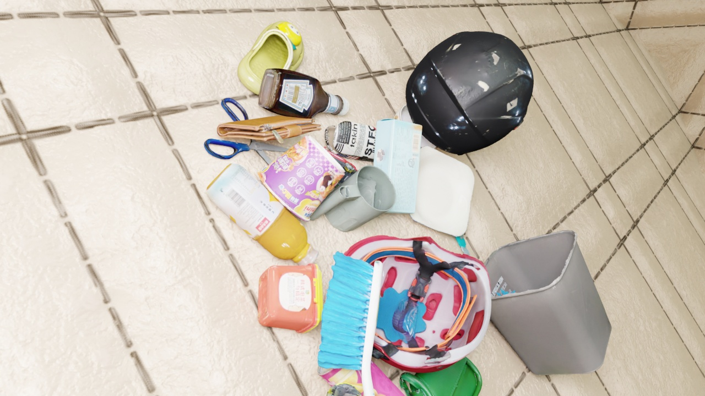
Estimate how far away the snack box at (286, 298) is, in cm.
71.5
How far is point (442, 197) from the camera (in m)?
1.022
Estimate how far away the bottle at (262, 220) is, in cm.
75.0
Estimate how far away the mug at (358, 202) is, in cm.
84.8
